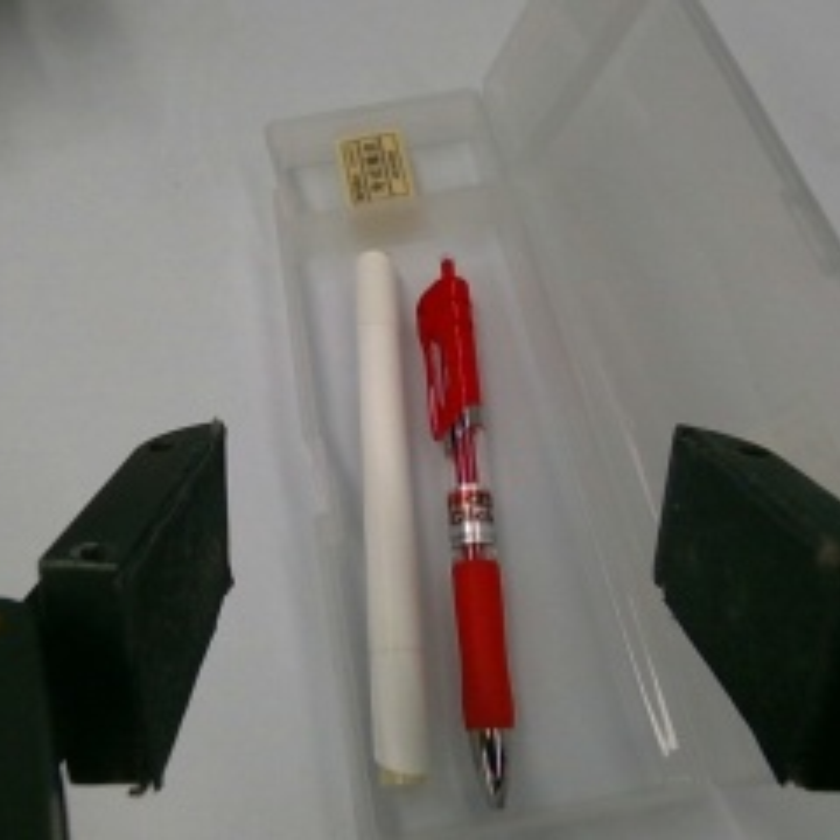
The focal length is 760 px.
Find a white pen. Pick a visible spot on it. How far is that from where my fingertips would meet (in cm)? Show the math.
Where the fingertips would meet: pixel (430, 464), depth ≈ 11.2 cm
White pen: pixel (393, 621), depth ≈ 18.6 cm
Forward = object depth - fingertip depth = 18.6 - 11.2 = 7.4 cm
Right of the fingertips ≈ -0.3 cm
Down from the fingertips ≈ 4.3 cm
Distance = √(forward² + right² + down²) = √(7.4² + (-0.3)² + 4.3²) = 8.6 cm
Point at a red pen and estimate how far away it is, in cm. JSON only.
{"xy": [446, 309], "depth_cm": 22.0}
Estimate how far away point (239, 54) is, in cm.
29.6
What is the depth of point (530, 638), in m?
0.187
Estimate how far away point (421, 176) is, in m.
0.258
